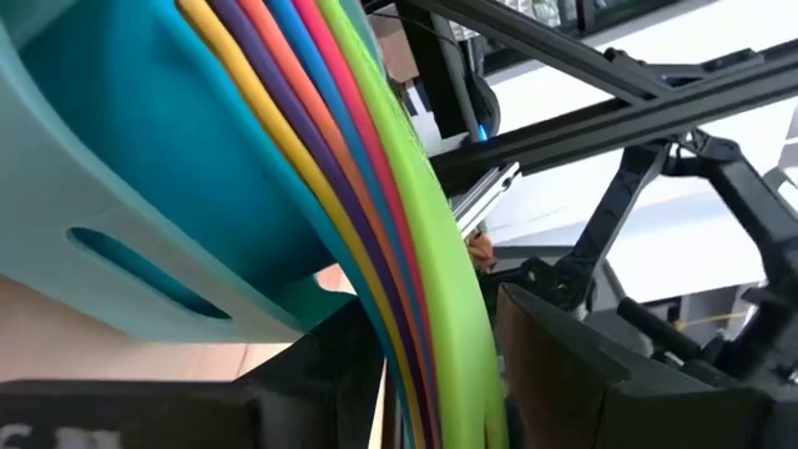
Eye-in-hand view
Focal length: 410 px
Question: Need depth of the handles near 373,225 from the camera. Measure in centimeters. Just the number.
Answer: 8.0

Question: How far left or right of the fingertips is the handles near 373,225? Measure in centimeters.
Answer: 1.6 left

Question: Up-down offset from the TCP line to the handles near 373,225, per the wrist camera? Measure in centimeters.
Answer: 2.9 up

